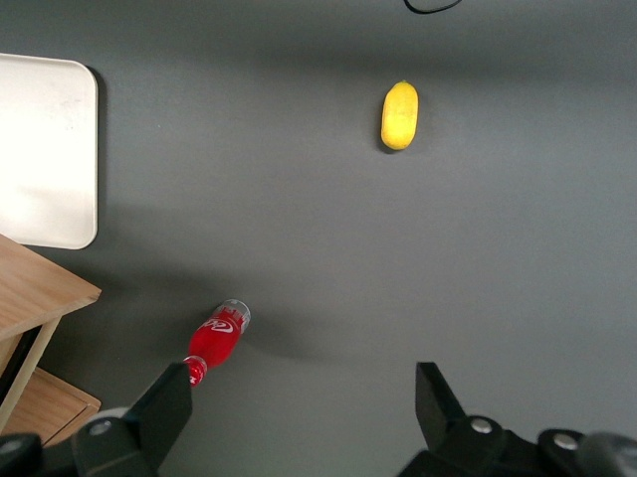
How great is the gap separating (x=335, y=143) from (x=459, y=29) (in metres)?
0.23

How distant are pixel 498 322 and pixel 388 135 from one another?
13.23 inches

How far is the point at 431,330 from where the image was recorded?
1.961 ft

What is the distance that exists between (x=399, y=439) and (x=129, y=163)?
0.61 meters

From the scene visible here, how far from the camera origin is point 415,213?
1.866 feet

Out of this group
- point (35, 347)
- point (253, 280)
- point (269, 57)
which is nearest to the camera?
point (35, 347)

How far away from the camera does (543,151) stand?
553mm

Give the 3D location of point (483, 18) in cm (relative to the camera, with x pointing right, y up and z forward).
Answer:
(22.1, 30.6, 52.5)

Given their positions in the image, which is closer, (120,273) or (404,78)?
(404,78)

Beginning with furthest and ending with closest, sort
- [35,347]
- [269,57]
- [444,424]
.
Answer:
[269,57]
[35,347]
[444,424]

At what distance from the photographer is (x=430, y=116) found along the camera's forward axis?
1.794 ft

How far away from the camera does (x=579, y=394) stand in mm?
613

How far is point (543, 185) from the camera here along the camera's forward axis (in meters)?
0.56

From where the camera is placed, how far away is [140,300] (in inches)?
23.45

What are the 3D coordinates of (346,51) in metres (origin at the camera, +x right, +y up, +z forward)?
(0.033, 0.263, 0.534)

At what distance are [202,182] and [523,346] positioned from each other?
55.6cm

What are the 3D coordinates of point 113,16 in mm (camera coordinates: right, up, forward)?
(-291, 311, 528)

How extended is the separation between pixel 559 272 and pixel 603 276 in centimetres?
6.9

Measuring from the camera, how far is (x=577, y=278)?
583mm

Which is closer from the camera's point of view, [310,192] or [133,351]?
[310,192]

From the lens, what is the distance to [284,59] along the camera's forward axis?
0.54 metres

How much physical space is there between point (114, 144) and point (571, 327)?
2.456ft

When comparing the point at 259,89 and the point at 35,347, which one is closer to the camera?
the point at 35,347
